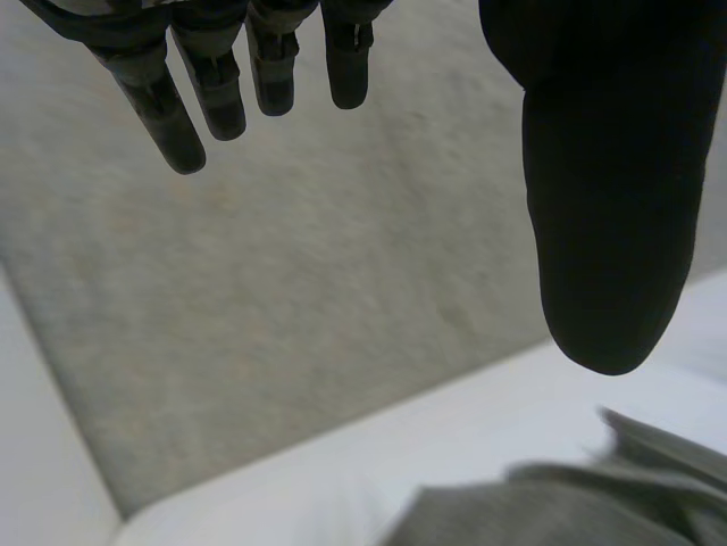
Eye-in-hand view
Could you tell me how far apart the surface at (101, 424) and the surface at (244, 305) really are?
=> 282 millimeters
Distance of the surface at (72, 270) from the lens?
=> 639 millimeters
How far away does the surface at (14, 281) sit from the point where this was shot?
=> 630 millimeters
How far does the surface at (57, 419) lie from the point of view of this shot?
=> 607 millimeters
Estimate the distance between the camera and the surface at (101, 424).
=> 669 millimeters
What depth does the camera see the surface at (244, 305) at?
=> 678 millimeters
